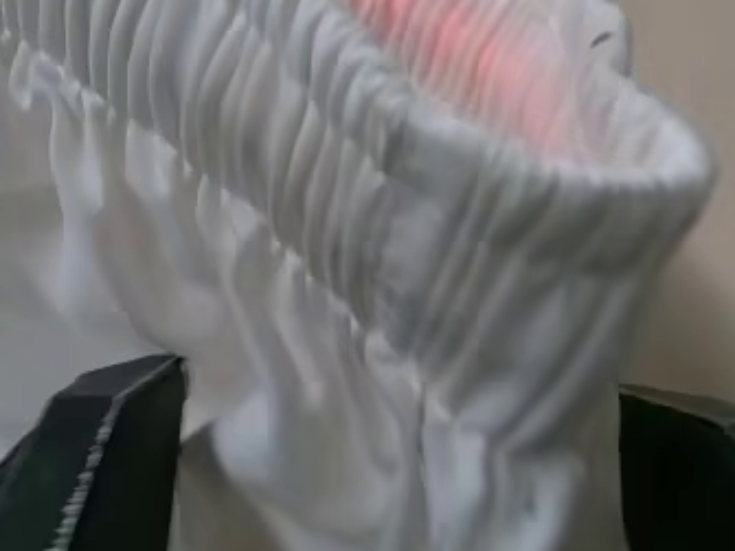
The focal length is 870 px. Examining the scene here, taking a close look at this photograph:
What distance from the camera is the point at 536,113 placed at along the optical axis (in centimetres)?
8.0

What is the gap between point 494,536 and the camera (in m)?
0.070

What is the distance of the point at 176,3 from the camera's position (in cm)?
8.1

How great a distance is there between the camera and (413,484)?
0.073 meters

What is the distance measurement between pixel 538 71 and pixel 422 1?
17 millimetres

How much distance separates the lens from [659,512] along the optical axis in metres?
0.076

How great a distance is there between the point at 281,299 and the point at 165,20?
0.028 meters

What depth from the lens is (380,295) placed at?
0.234ft

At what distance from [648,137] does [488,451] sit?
2.7 centimetres

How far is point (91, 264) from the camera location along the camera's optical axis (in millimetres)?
94

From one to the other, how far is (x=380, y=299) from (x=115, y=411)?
0.078 feet

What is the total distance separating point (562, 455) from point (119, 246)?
50mm

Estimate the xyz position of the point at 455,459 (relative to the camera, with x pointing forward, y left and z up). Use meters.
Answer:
(0.070, -0.007, -0.015)

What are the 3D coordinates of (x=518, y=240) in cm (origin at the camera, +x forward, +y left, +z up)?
(6.4, -1.1, 0.2)

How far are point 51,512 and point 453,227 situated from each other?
0.037m

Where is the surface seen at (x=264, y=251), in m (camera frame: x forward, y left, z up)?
(0.081, 0.009, 0.002)

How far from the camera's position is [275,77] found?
0.076 meters

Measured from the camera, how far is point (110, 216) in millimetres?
89
